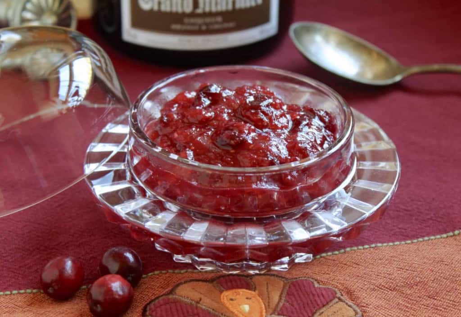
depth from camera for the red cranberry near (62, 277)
It's about 36.6 centimeters away.

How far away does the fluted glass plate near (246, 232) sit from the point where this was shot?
The depth is 37.3 centimeters.

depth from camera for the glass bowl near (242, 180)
It's roughly 37.6 centimeters from the lens.

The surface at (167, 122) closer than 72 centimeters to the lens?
yep

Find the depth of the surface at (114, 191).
It's roughly 39.8 centimeters from the lens.

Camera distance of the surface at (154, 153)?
That's 39.1 centimeters.

